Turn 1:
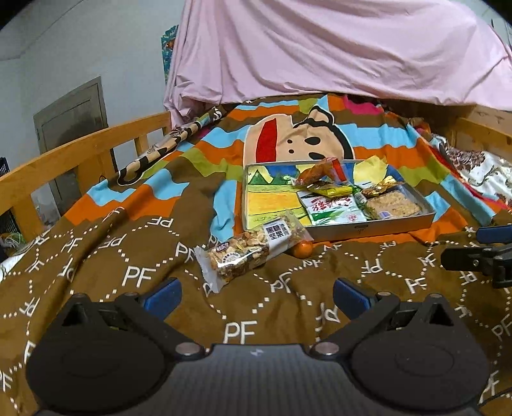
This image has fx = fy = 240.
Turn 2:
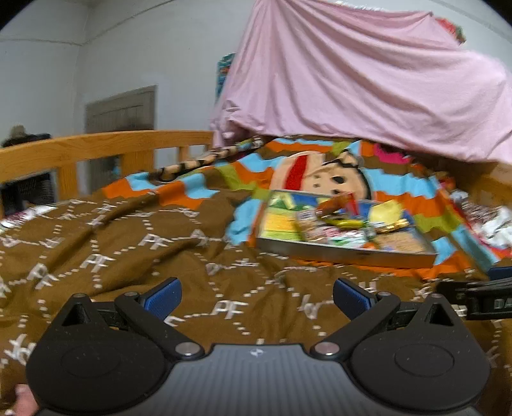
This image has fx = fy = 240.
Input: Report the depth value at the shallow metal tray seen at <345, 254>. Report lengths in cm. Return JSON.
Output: {"answer_cm": 37.1}
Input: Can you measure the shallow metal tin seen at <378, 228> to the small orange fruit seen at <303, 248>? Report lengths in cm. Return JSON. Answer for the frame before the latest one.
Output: {"answer_cm": 13.7}
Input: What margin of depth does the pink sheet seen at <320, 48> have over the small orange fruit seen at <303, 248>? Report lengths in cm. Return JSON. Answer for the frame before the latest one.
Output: {"answer_cm": 35.2}
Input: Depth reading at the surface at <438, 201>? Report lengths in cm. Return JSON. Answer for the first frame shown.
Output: {"answer_cm": 38.5}
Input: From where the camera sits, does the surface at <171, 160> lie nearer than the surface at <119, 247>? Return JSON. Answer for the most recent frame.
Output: {"answer": false}
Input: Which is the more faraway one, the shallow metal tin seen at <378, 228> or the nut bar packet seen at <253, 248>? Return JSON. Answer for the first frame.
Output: {"answer": "shallow metal tin"}
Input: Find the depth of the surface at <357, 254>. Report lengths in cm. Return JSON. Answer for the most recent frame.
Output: {"answer_cm": 36.8}
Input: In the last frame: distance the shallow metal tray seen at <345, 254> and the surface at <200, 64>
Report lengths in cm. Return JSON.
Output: {"answer_cm": 139.1}
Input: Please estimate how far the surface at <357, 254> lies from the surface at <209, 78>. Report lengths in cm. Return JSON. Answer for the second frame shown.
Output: {"answer_cm": 130.4}
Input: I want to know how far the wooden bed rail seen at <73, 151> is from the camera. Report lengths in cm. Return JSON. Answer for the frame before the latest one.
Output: {"answer_cm": 37.3}
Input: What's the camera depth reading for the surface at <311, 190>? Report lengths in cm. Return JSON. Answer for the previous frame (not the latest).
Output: {"answer_cm": 45.9}
